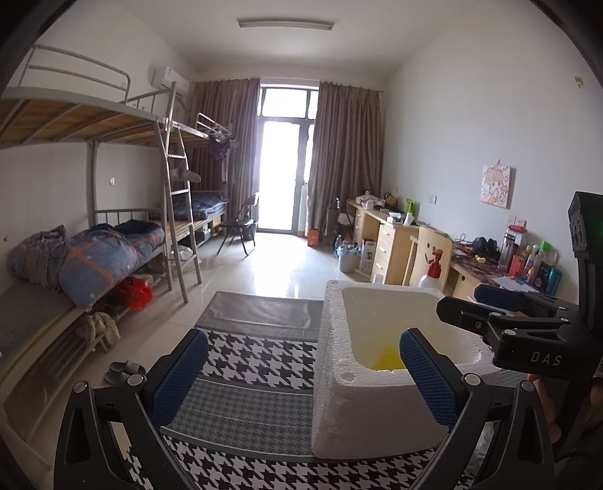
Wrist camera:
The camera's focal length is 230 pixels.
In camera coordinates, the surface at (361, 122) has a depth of 3.16 metres.
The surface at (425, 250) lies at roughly 1.25 metres from the camera.
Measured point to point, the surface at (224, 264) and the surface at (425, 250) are 2.05 metres apart.
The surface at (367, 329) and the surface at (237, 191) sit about 3.53 metres from each other.
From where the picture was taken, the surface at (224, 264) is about 2.52 metres away.
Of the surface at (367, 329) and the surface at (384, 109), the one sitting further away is the surface at (384, 109).
